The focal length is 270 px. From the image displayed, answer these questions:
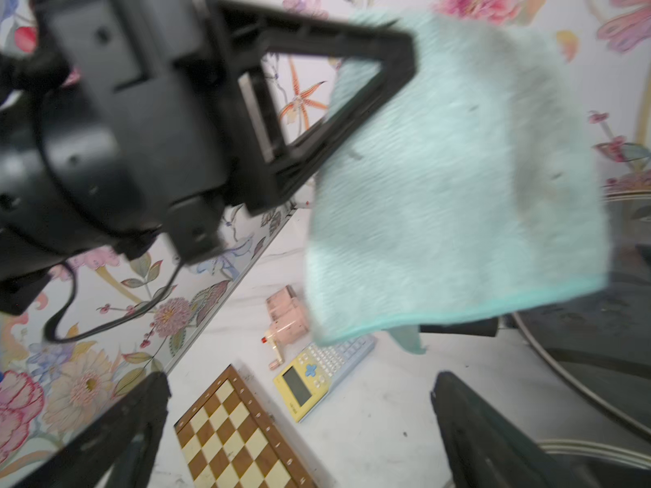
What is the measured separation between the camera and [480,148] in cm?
13.1

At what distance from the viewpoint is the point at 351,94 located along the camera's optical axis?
0.392 ft

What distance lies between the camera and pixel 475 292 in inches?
5.68

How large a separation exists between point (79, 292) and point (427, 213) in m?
0.586

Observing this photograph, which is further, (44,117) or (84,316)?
(84,316)

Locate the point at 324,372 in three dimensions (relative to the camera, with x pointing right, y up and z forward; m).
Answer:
(-0.005, -0.187, 0.435)

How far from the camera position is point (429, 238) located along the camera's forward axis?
0.138m

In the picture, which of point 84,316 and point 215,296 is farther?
point 215,296

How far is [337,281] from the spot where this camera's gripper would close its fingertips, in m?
0.055

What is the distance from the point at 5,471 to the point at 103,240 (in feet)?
2.043

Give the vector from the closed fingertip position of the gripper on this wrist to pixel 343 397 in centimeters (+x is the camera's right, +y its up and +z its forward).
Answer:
(3.3, -16.4, 31.9)

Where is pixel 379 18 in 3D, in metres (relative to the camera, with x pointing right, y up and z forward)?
(0.023, 0.090, 0.116)

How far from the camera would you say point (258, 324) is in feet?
1.838

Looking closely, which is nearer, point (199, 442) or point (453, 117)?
point (453, 117)

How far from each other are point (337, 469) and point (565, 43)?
60.6 centimetres

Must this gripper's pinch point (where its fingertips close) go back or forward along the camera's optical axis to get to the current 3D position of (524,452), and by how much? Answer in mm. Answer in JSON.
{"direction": "back", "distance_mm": 28}

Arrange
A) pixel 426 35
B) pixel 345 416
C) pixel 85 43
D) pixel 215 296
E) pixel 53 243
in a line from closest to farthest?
pixel 85 43 → pixel 53 243 → pixel 426 35 → pixel 345 416 → pixel 215 296

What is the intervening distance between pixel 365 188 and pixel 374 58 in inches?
1.96

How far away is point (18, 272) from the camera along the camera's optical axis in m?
0.095

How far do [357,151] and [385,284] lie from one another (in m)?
0.063

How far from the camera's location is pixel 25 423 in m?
0.411

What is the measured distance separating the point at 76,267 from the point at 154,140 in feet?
1.758

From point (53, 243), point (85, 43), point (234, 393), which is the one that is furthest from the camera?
point (234, 393)

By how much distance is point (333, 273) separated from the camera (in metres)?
0.140

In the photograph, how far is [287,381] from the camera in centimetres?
44.5

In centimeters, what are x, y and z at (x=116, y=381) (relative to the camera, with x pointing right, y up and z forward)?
(-42.0, -25.6, 51.5)

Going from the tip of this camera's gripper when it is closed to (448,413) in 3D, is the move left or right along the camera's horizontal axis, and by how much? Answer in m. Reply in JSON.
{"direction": "right", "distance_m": 0.047}
